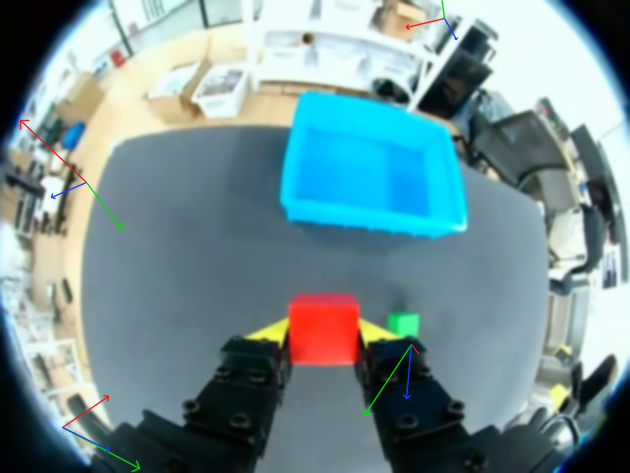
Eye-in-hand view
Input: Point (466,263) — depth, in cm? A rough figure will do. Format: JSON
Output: {"answer_cm": 28}
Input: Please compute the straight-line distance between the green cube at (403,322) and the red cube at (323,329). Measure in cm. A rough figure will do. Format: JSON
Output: {"answer_cm": 17}
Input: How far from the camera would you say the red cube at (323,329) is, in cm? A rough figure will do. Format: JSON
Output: {"answer_cm": 10}
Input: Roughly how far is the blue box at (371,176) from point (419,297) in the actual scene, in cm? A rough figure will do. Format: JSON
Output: {"answer_cm": 19}
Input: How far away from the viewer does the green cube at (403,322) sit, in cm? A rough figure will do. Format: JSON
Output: {"answer_cm": 22}
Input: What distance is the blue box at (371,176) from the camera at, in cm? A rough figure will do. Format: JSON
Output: {"answer_cm": 29}
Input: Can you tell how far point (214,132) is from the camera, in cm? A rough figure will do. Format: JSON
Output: {"answer_cm": 28}
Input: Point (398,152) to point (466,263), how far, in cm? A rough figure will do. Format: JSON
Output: {"answer_cm": 22}
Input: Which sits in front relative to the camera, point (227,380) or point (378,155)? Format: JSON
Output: {"answer": "point (227,380)"}
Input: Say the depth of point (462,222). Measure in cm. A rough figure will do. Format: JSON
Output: {"answer_cm": 21}
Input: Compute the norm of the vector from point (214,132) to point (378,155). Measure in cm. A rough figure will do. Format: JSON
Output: {"answer_cm": 27}
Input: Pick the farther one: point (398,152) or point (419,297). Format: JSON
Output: {"answer": "point (398,152)"}
